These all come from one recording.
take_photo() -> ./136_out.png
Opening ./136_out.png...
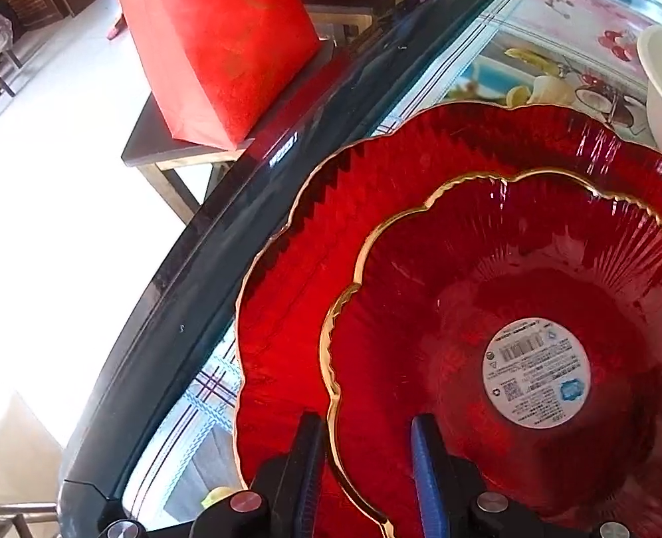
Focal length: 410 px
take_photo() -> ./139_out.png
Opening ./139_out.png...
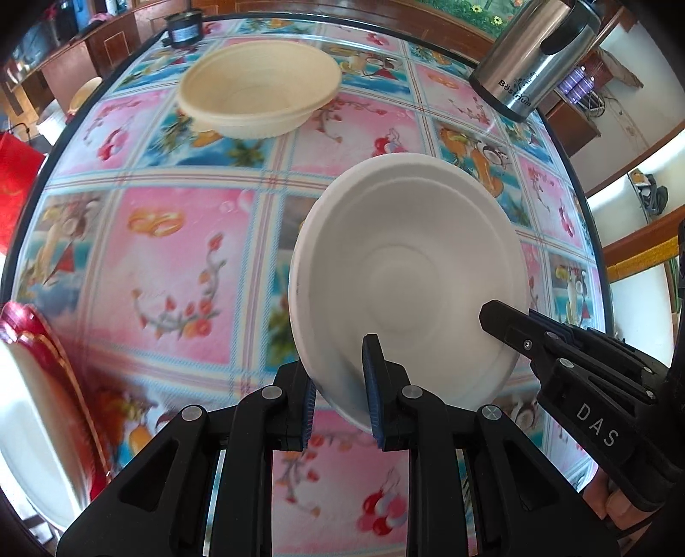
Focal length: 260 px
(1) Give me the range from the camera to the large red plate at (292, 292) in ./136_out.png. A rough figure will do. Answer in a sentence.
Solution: In camera coordinates, the large red plate at (292, 292) in ./136_out.png has a depth of 5 in.
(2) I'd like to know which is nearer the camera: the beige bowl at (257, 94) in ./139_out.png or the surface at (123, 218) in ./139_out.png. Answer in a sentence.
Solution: Checking the beige bowl at (257, 94) in ./139_out.png against the surface at (123, 218) in ./139_out.png, the one with less depth is the surface at (123, 218) in ./139_out.png.
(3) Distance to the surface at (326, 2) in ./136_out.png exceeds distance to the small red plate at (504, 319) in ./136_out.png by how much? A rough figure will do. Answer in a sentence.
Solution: The surface at (326, 2) in ./136_out.png sits deeper in the scene than the small red plate at (504, 319) in ./136_out.png, by 24 in.
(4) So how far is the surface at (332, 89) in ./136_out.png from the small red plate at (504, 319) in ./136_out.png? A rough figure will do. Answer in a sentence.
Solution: The direct distance between the surface at (332, 89) in ./136_out.png and the small red plate at (504, 319) in ./136_out.png works out to 6 in.
